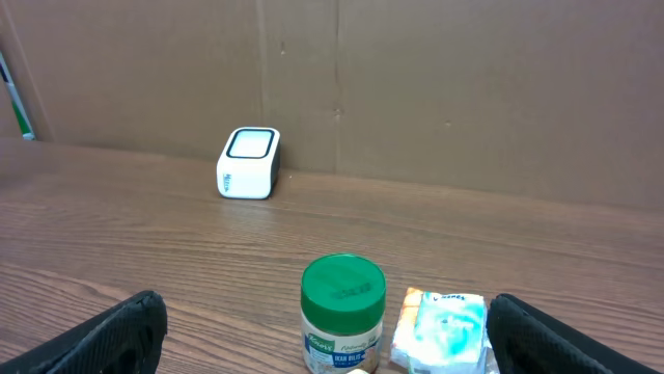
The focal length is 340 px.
Is the green lid on the gripper's line, within 43 millimetres? Write 1 for yes and 0 for no. Answer: 0
Going 200 millimetres along the direction the fingers point: short of the green lid still? Write 1 for yes and 0 for no. Answer: 0
